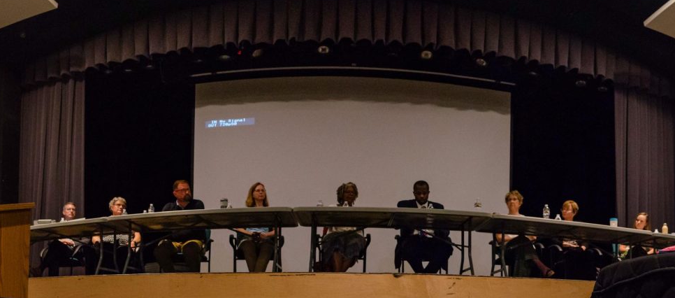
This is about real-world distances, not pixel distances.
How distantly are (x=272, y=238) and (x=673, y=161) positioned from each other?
433 centimetres

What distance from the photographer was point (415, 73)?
7624 mm

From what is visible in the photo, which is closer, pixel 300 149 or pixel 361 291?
pixel 361 291

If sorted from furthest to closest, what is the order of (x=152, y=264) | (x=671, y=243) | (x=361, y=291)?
(x=152, y=264), (x=671, y=243), (x=361, y=291)

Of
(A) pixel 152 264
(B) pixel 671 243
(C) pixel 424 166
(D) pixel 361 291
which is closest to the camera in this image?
(D) pixel 361 291

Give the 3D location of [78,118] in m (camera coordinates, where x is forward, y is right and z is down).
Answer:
(7.52, -2.48, -0.29)

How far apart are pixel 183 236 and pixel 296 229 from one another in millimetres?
2011

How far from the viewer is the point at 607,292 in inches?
52.1

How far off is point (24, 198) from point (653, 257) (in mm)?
7273

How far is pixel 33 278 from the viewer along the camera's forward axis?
4.15 metres

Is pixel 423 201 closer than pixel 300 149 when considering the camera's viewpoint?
Yes

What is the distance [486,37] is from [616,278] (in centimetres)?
557

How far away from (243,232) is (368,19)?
212 centimetres

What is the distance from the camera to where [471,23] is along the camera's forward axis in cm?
667

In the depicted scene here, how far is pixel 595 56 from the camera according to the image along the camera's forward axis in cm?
710

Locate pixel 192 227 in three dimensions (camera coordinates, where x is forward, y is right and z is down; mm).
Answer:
(4707, -872, 473)

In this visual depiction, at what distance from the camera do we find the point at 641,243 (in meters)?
5.17

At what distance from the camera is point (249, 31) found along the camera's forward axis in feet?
21.7

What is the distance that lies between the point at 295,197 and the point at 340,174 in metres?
0.48

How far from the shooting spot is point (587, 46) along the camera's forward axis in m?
7.03

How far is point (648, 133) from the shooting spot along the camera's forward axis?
24.7 ft

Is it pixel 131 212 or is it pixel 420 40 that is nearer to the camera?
pixel 420 40

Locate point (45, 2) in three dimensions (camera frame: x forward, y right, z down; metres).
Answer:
(6.42, -2.38, -1.20)
